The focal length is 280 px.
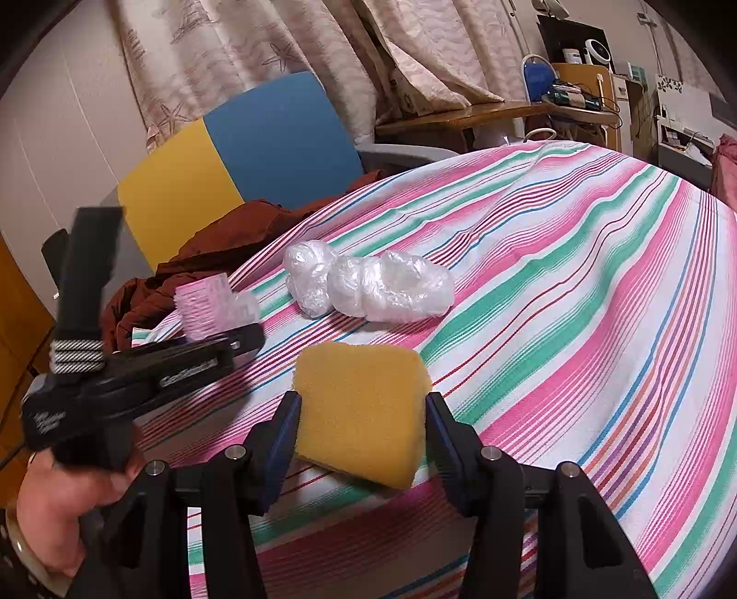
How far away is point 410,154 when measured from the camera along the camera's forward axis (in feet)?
1.740

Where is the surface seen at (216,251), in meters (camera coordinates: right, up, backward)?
(-0.226, 0.110, -0.390)

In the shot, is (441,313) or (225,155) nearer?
(441,313)

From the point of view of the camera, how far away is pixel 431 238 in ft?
0.762

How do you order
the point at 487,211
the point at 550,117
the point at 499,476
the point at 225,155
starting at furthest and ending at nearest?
1. the point at 550,117
2. the point at 225,155
3. the point at 487,211
4. the point at 499,476

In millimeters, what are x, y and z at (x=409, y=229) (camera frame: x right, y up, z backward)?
(45, 88, -255)

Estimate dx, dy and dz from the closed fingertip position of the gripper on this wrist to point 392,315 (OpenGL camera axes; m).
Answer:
(0.017, 0.040, -0.034)

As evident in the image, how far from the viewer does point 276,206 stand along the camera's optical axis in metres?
0.474

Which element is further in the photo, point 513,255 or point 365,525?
point 513,255

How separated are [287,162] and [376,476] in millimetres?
848

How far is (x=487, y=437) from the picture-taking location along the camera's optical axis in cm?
10.4

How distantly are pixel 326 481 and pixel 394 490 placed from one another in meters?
0.032

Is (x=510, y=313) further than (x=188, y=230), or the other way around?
(x=188, y=230)

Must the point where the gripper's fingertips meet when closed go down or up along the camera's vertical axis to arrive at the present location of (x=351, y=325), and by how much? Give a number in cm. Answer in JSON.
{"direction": "up", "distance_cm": 3.4}

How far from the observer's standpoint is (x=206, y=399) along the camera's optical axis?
7.26 inches

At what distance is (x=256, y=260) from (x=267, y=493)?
10.42 inches

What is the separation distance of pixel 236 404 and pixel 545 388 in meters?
0.181

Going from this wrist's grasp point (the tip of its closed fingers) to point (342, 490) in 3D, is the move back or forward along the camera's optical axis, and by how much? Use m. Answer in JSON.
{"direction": "back", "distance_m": 0.021}

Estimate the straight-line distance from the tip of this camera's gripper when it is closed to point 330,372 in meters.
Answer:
0.025

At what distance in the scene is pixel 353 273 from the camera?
0.557 ft

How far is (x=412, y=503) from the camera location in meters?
0.095

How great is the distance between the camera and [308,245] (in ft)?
0.717

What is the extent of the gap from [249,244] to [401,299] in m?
0.289

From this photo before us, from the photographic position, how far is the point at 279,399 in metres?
0.164

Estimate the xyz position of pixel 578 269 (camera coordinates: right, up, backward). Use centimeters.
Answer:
(14.4, 3.5, -14.5)

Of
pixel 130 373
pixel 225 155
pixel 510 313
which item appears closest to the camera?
pixel 130 373

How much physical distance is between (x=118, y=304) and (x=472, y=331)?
2.131 feet
